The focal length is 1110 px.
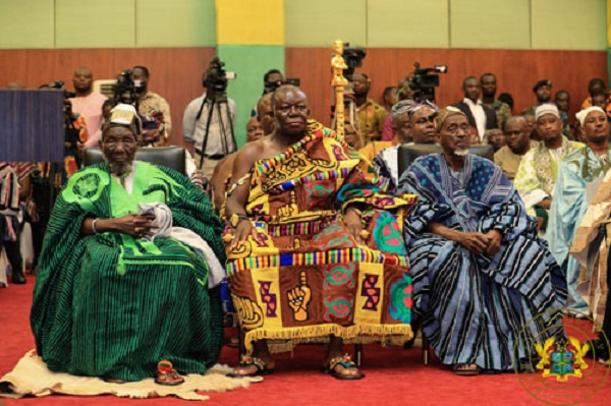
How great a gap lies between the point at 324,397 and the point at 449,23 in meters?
9.44

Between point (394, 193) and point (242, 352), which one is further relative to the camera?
point (394, 193)

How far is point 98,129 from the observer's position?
10.5m

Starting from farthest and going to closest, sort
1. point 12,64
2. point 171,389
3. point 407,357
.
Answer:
point 12,64
point 407,357
point 171,389

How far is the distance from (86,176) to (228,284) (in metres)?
0.92

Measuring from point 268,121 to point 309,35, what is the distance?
6.38 meters

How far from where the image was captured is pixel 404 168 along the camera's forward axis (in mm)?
6500

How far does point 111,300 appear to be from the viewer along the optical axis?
5172 millimetres

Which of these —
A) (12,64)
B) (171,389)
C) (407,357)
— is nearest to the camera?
(171,389)

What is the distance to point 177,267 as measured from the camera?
528 centimetres

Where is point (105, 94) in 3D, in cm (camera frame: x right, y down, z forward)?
(-217, -118, 1200)

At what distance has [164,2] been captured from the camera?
43.1 feet

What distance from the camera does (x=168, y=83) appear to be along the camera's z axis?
1318 centimetres

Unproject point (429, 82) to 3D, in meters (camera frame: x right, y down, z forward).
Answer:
(0.89, -0.86, 7.95)

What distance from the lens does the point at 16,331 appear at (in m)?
6.77

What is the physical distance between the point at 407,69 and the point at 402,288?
26.7 feet

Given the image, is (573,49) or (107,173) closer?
(107,173)

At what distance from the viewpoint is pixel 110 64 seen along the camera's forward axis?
515 inches

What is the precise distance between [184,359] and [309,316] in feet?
2.11

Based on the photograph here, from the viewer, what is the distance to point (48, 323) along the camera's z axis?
215 inches

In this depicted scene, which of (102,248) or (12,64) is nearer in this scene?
(102,248)

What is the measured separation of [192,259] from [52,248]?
2.34ft

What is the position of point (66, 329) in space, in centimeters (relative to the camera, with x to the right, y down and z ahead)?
(-115, 61, 535)
